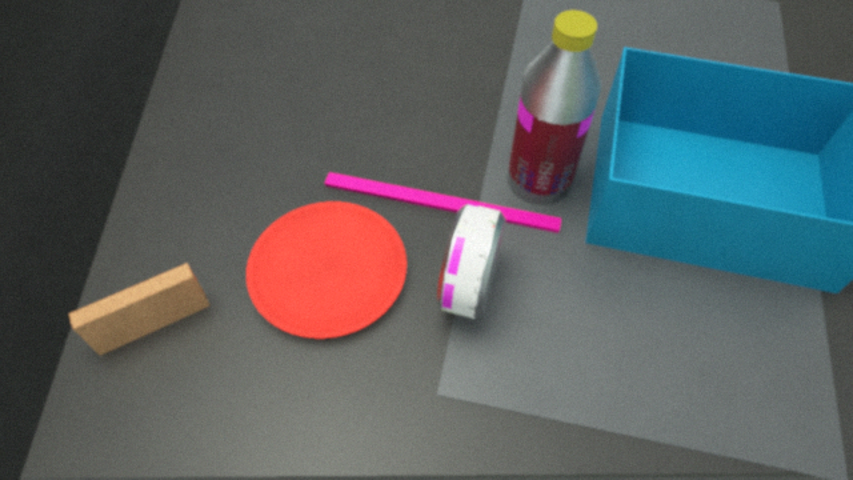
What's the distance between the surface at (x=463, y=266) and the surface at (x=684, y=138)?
around 12.1 inches
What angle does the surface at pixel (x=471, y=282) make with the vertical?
around 38 degrees
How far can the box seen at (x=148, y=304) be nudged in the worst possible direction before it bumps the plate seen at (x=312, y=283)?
around 1.3 inches
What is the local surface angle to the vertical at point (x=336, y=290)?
around 90 degrees
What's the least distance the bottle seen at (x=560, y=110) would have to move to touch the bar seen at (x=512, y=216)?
around 0.5 inches
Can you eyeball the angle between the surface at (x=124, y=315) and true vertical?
around 1 degree
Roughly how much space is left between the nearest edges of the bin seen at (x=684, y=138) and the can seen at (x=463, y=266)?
around 3.0 inches
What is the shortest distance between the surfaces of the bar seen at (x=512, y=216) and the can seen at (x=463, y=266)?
around 1.6 inches
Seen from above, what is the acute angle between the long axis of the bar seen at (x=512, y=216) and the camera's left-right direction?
around 14 degrees
